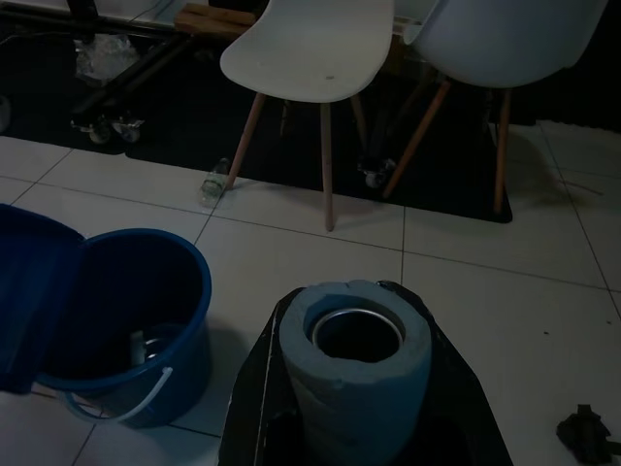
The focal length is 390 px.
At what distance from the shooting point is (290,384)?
0.212ft

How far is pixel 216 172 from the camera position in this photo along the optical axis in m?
1.255

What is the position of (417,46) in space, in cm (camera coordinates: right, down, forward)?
(27.7, -47.2, 100.3)

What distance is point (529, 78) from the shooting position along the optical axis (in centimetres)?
99.0

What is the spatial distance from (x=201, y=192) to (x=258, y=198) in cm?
17.4

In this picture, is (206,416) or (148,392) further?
(206,416)

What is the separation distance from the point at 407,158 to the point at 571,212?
23.24 inches

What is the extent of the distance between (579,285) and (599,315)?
9.1 cm

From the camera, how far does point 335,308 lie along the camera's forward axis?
68mm

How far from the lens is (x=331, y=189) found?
111.3cm

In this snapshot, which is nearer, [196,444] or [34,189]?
[196,444]

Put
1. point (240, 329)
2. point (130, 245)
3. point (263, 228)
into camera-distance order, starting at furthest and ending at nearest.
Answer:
point (263, 228) → point (240, 329) → point (130, 245)

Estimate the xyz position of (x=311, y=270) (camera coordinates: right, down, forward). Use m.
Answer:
(0.008, 0.105, 1.057)

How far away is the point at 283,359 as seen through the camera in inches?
2.69

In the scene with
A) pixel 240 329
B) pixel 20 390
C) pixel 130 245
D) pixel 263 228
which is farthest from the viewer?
pixel 263 228

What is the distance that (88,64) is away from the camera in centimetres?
166.7

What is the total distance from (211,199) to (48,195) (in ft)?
1.605

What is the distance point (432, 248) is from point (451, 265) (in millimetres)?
74

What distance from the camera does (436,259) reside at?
43.69 inches

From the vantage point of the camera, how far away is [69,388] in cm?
56.8

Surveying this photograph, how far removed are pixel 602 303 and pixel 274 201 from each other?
94.7cm

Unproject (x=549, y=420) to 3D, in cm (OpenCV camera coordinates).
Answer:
(50.7, 39.9, 83.2)

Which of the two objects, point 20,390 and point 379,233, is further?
point 379,233
